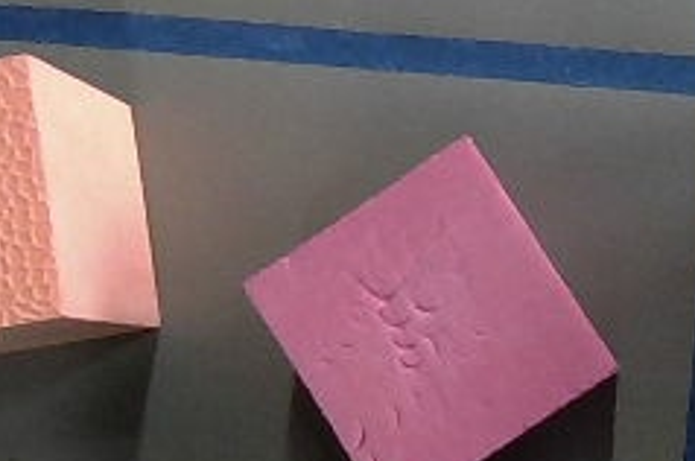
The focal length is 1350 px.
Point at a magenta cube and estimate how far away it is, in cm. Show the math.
Location: (430, 331)
Opposite edges: (353, 212), (503, 441)
Size in the image = √((503 − 353)² + (441 − 212)²) = 274 px
True size ≈ 6.0 cm
Depth = focal length × true size / size in the image = 1350 × 6.0 / 274 = 29.6 cm
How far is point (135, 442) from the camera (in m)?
0.357
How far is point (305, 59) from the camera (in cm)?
35.7
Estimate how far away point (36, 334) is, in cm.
32.8
